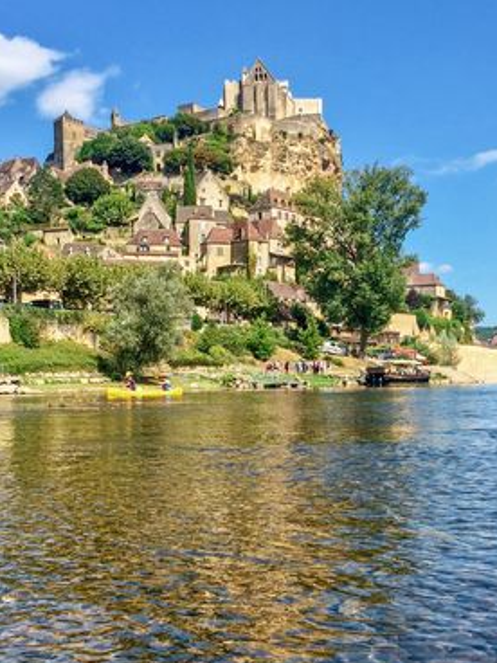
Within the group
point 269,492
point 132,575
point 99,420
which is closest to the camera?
point 132,575

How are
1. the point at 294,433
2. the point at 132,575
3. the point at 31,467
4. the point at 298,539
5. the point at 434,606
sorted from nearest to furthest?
the point at 434,606
the point at 132,575
the point at 298,539
the point at 31,467
the point at 294,433

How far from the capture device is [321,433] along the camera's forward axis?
115 feet

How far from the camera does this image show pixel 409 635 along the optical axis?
28.0ft

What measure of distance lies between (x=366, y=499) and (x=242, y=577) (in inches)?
278

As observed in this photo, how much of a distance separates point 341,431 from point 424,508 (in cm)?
1975

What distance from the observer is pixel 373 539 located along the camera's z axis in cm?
1364

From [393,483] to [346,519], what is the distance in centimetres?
519

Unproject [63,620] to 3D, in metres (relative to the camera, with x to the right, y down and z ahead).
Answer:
(-2.12, 3.32, 9.32)

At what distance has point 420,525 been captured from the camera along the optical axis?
14886 mm

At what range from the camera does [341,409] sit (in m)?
53.4

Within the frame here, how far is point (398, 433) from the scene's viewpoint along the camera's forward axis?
35696 mm

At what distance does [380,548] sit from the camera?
12921mm

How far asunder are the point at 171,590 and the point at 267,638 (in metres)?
2.41

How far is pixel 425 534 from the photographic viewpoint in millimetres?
14044

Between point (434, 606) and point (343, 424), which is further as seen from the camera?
point (343, 424)

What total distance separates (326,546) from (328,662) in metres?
5.33

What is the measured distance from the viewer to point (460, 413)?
52.5 meters

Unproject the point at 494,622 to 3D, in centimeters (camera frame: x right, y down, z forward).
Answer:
(274, 324, 888)

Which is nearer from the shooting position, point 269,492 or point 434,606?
point 434,606

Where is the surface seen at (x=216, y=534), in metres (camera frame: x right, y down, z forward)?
(-0.55, 3.52, 14.16)

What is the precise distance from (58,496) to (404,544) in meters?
8.61

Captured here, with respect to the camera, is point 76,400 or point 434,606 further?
point 76,400
